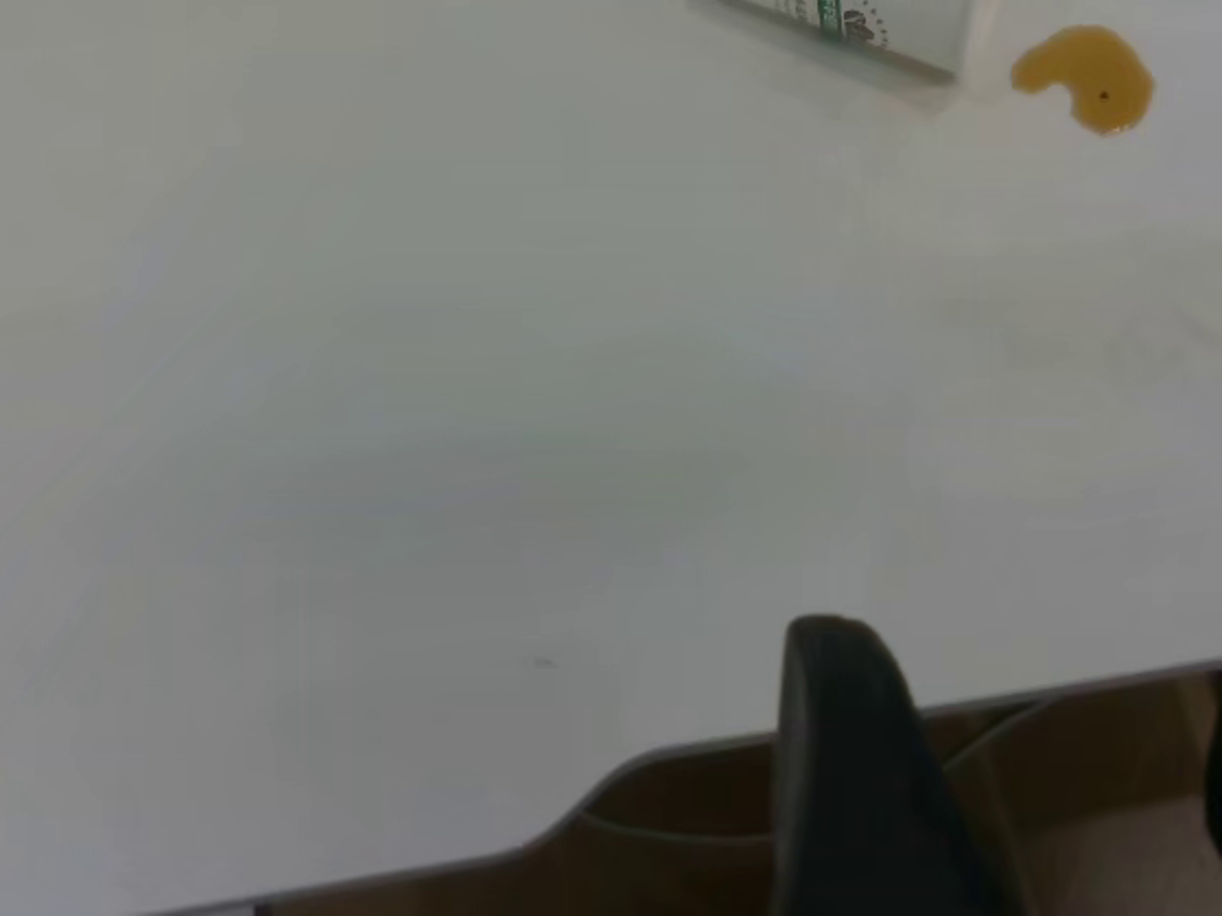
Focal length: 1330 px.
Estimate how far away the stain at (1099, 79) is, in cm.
57.0
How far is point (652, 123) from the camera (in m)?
0.584
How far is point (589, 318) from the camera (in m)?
0.544
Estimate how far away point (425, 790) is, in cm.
46.7
